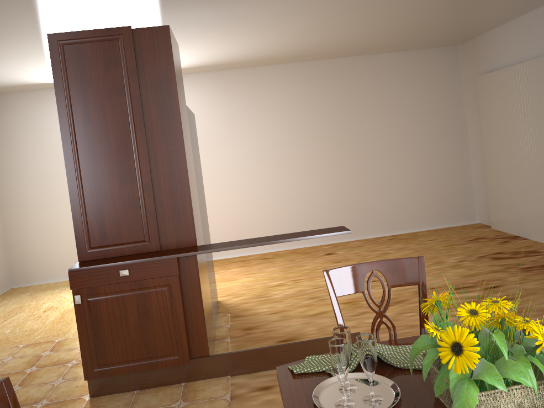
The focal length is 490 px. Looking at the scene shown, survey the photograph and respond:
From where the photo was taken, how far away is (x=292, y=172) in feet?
21.3

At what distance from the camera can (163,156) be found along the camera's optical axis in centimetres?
304

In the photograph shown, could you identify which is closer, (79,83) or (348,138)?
(79,83)

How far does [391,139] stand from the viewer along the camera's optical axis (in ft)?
21.5

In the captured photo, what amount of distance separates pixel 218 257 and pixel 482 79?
4041 millimetres

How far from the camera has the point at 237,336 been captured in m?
3.72

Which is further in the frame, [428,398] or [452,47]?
[452,47]

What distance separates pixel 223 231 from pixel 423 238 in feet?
8.42

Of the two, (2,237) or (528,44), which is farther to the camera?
(2,237)

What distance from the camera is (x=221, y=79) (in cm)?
628

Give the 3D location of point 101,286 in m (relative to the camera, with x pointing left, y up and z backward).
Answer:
(1.00, -0.48, -2.90)

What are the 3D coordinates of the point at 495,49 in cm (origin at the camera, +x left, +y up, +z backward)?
(-266, 183, -569)

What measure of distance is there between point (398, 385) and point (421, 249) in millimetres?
4676

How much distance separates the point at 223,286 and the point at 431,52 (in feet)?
13.7

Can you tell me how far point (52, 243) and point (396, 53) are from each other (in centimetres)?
516

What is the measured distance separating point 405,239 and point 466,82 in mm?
2302

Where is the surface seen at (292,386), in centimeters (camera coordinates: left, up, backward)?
(-5, -45, -125)

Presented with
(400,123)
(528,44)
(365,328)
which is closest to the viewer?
(365,328)

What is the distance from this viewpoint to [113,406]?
113 inches

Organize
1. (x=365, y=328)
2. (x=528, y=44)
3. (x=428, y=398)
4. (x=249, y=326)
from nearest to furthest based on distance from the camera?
(x=428, y=398)
(x=365, y=328)
(x=249, y=326)
(x=528, y=44)

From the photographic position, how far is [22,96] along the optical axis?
6.09 metres

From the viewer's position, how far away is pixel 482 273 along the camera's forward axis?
178 inches

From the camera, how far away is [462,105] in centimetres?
660
